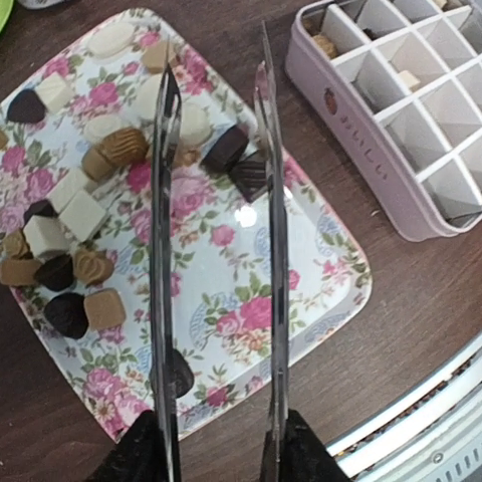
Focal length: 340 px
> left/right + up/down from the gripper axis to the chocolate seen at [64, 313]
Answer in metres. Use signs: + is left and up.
0.105, -0.040
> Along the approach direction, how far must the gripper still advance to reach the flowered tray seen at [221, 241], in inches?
5.7
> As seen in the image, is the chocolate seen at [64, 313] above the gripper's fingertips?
yes
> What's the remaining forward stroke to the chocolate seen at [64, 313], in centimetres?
11.2
